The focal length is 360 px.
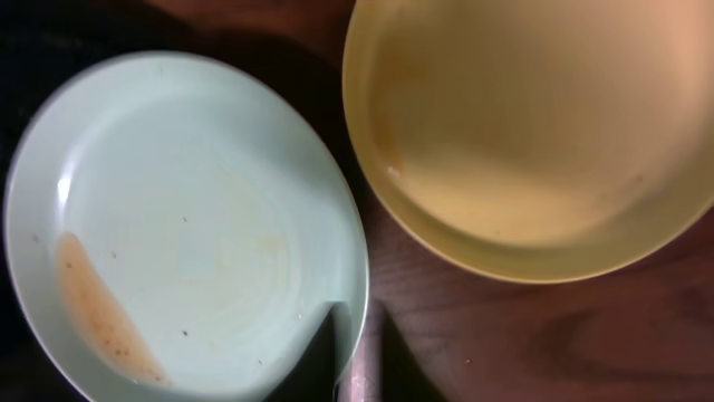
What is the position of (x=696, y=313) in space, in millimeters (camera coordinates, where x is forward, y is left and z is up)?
(188, -179, -59)

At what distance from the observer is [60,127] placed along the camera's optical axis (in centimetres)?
18.9

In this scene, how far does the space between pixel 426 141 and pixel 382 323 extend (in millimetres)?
100

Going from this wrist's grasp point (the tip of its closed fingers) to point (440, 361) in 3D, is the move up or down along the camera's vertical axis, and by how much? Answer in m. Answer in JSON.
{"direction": "down", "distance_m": 0.054}

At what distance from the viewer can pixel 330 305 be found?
0.612 ft

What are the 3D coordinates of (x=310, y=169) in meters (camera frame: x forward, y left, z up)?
(0.171, 0.020, 0.014)

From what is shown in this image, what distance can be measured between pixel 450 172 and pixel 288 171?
82 mm

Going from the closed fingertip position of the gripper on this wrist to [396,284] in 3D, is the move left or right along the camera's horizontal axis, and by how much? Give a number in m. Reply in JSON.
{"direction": "right", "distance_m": 0.023}

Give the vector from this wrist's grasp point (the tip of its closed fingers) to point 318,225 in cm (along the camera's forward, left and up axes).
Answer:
(8.4, 1.7, 2.2)

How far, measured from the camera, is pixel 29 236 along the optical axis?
193mm

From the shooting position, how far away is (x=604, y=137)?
181mm

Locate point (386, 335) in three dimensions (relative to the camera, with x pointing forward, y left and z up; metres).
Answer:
(0.198, -0.018, -0.075)

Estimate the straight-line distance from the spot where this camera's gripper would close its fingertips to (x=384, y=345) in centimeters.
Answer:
11.4

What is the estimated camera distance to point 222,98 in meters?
0.179

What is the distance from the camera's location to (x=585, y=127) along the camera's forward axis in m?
0.181

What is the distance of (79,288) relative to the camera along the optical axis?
199 mm

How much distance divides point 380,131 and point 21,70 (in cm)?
19.9

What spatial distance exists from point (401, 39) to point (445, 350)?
0.538ft

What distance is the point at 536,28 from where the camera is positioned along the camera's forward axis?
0.179 metres

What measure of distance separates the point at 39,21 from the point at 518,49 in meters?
0.252

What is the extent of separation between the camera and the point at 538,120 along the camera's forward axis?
0.182 metres

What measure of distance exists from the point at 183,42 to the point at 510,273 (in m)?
0.205
